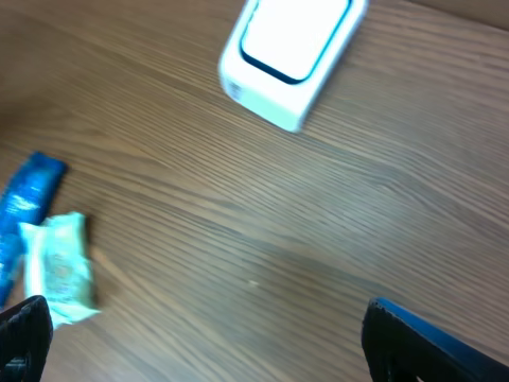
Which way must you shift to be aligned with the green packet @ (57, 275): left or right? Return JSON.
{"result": "left"}

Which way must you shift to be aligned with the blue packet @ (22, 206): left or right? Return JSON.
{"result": "left"}

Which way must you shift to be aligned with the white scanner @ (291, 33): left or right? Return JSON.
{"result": "right"}

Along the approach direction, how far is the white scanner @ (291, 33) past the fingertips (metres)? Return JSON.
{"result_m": 0.238}

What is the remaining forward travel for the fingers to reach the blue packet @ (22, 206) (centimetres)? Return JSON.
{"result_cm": 26.9}

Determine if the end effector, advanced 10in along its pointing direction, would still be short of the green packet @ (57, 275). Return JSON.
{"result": false}

